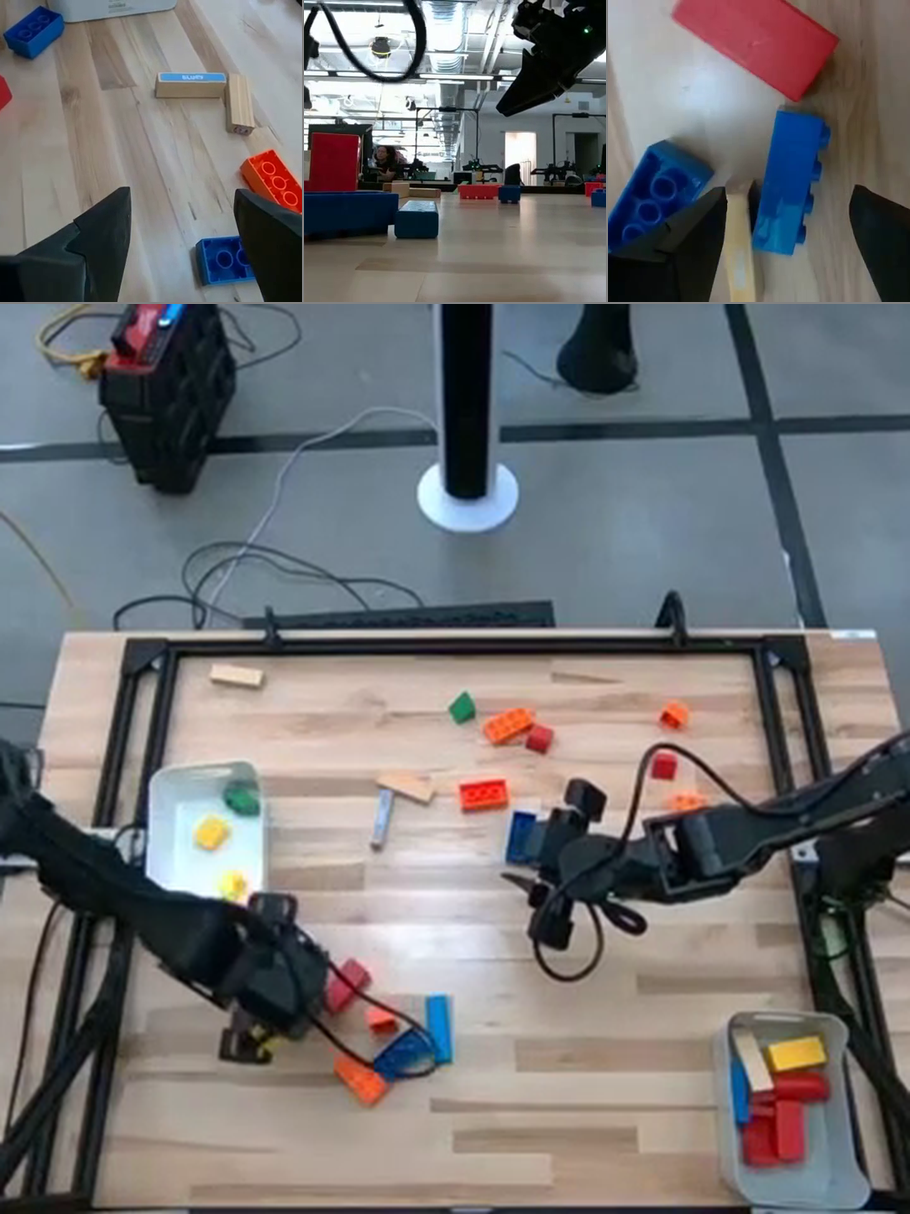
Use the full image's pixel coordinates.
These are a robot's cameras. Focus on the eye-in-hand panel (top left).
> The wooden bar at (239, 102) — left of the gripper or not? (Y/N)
N
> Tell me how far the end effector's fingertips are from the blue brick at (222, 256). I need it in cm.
11.8 cm
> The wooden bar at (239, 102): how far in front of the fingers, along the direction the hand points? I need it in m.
0.200 m
